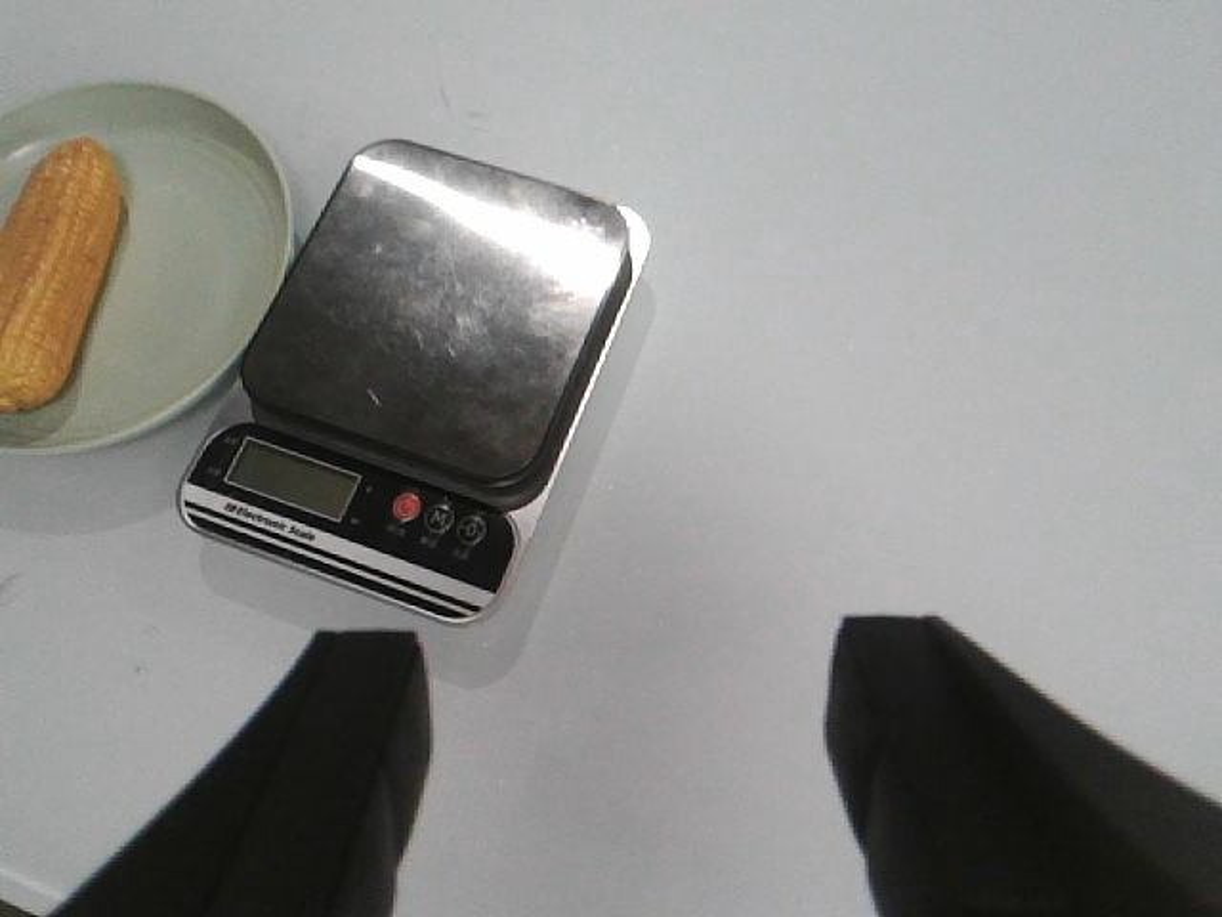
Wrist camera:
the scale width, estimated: 14 cm
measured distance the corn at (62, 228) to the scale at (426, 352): 17 cm
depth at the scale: 39 cm
